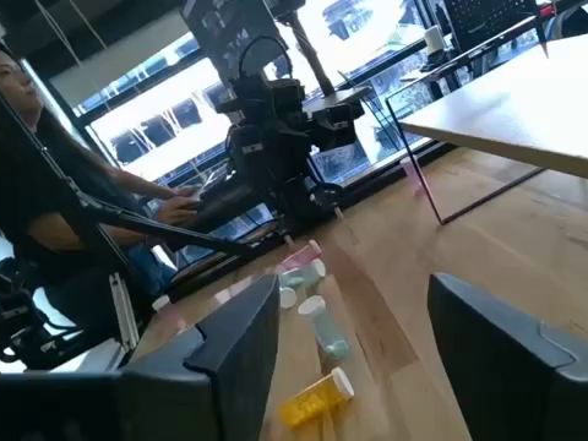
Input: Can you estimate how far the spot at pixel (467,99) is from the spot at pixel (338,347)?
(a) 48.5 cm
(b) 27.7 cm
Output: (b) 27.7 cm
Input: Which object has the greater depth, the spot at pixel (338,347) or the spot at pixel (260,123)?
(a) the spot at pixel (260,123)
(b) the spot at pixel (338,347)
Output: (a) the spot at pixel (260,123)
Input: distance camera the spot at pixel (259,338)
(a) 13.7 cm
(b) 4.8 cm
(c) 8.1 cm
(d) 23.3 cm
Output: (c) 8.1 cm
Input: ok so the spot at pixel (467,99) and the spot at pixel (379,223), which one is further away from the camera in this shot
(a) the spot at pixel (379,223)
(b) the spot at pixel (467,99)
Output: (a) the spot at pixel (379,223)
